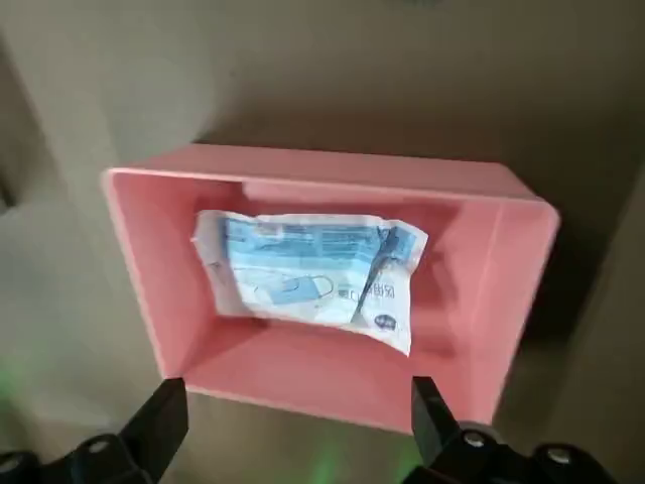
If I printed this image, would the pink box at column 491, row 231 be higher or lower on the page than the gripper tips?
In the image, the pink box at column 491, row 231 appears higher than the gripper tips.

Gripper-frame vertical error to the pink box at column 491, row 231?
Move the gripper 4.2 centimeters up.

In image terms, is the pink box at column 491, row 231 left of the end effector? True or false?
False

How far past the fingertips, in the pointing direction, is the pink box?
Something like 20.6 centimeters.

